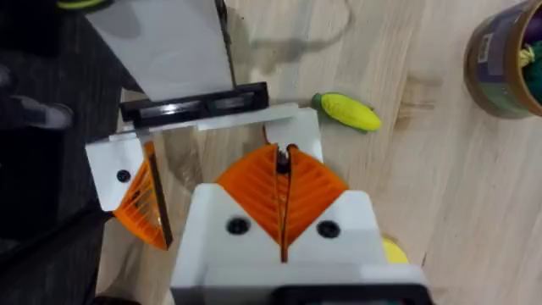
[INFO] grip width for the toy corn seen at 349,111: 3 cm
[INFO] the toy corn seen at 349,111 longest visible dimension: 9 cm
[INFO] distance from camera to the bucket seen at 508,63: 33 cm
